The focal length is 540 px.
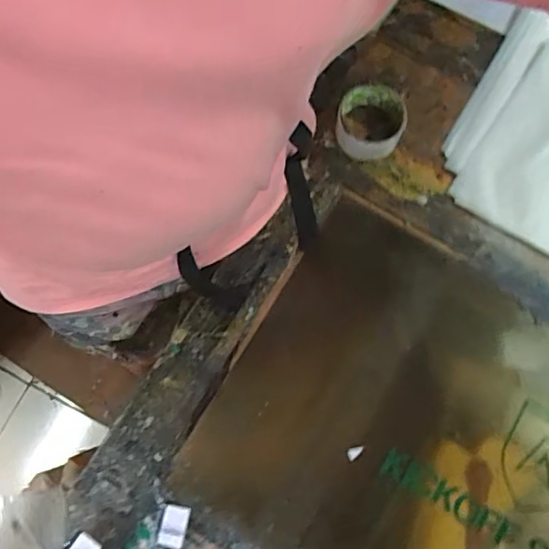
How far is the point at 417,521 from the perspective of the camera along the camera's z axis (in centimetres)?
108.8

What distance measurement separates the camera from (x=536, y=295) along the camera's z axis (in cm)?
66.2

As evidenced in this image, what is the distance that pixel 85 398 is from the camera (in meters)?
1.363

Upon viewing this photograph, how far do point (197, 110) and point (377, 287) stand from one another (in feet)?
3.278

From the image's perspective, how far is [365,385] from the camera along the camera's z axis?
1.226 meters

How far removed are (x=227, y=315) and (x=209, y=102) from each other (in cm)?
36.9

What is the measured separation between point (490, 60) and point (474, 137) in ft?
0.387

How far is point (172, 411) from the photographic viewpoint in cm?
62.1

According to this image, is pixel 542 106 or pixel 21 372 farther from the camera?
pixel 21 372

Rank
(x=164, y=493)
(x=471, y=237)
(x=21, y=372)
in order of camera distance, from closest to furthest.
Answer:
(x=164, y=493) < (x=471, y=237) < (x=21, y=372)

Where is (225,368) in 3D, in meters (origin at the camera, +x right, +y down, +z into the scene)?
(-0.058, 0.113, 0.638)

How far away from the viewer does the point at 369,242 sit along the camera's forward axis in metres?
1.266

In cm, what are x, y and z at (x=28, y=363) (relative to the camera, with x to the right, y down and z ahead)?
(-64.2, 23.2, 138.3)

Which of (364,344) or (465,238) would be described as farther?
(364,344)

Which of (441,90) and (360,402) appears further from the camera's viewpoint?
(360,402)

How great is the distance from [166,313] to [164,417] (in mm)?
189

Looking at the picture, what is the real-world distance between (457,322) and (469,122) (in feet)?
1.508

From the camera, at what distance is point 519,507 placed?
1.983 ft

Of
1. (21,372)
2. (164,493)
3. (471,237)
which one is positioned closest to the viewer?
(164,493)

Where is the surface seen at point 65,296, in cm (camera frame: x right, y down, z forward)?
(-23.5, 2.4, 59.5)

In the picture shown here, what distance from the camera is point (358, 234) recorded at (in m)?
1.280

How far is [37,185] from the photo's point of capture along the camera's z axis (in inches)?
11.51

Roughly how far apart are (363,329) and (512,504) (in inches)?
25.86
